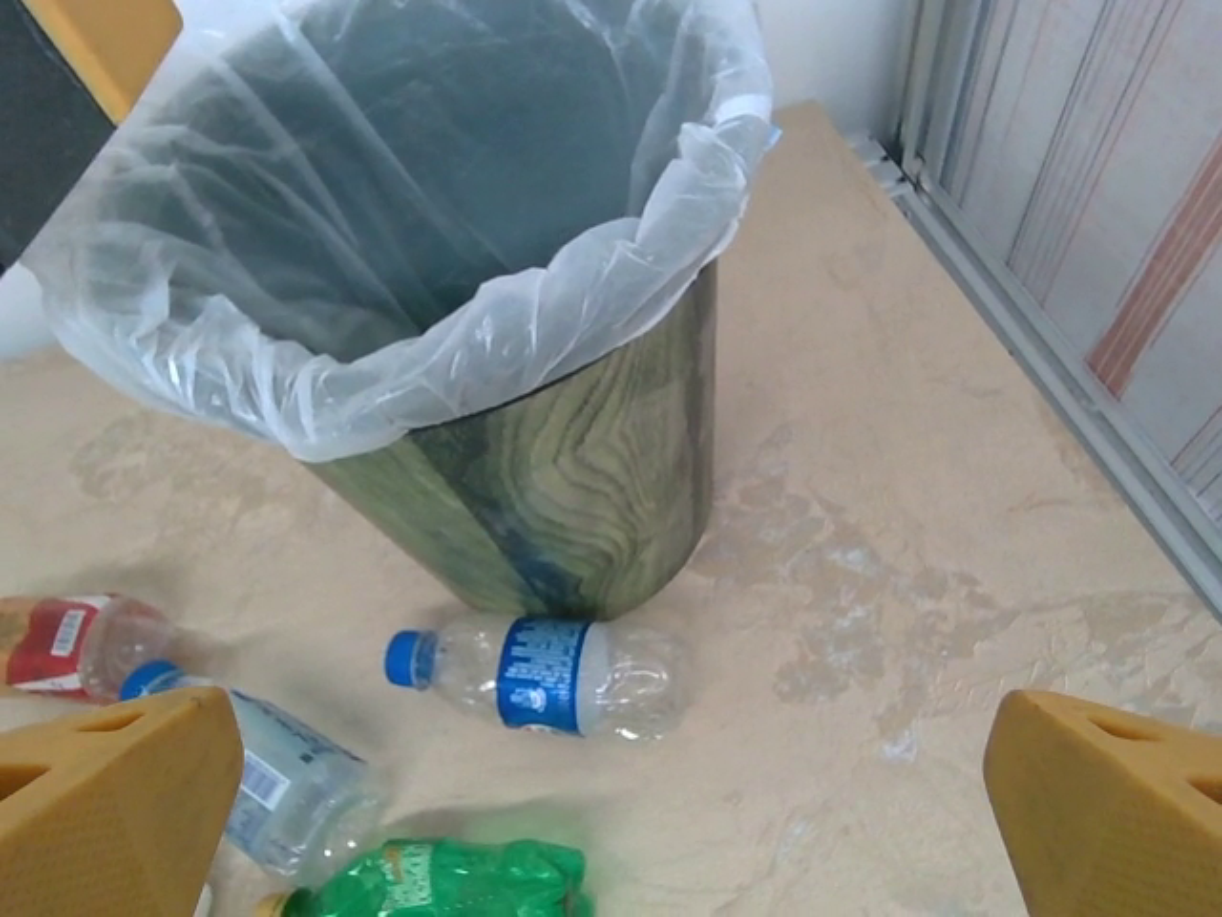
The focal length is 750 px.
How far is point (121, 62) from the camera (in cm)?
15.3
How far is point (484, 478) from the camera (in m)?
0.27
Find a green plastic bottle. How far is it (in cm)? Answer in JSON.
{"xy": [409, 877], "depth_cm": 34.8}
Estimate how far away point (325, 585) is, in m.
0.47
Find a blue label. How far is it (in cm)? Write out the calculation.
Position in the image: (541, 658)
Opposite edges: (536, 727), (546, 622)
Apparent span = sqrt((546 - 536)**2 + (727 - 622)**2) = 105 px
Actual span ~ 5.0 cm
Distance from the camera = focal length * actual span / apparent span = 750 * 5.0 / 105 = 35.7 cm
